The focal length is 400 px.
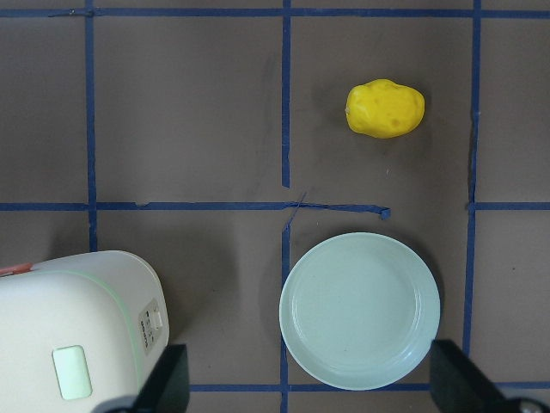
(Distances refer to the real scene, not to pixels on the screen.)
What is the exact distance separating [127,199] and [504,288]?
1.642 feet

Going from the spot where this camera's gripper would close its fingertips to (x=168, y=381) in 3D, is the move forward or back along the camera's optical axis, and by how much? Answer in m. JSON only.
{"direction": "back", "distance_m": 0.039}

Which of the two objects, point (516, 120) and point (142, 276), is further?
point (516, 120)

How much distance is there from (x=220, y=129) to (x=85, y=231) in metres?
0.22

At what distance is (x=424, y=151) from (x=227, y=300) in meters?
0.32

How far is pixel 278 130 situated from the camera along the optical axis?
0.50m

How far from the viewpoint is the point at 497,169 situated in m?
0.51

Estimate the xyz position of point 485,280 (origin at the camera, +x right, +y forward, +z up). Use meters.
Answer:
(0.267, 0.517, -0.099)

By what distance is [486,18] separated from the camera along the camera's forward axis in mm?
494

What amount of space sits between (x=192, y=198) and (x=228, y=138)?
89mm

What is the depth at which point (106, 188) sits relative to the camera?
50.4 cm

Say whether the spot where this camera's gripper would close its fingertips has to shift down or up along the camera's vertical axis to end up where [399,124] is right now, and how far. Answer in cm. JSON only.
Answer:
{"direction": "up", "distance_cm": 15.1}

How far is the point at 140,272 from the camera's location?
45.0 centimetres

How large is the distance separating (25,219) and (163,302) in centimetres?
21.0

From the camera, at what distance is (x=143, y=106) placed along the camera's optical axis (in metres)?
0.50

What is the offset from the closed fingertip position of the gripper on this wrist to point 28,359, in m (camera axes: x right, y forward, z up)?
(-0.219, 0.167, -0.069)

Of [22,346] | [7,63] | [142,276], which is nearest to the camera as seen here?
[22,346]

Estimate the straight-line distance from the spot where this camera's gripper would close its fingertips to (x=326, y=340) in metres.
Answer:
0.37

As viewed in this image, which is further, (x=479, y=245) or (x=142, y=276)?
(x=479, y=245)

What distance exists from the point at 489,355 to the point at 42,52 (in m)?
0.69

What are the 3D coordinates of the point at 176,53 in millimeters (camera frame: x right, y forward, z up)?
(-129, 493, 186)

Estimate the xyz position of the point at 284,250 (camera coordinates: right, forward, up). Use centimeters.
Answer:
(0.5, 51.2, -6.1)

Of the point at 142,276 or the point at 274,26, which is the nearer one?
the point at 142,276

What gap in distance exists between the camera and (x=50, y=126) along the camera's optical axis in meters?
0.50

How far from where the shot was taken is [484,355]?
52.4 centimetres

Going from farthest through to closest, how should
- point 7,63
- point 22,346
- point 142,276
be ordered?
point 7,63
point 142,276
point 22,346

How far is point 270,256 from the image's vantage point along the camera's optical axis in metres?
0.51
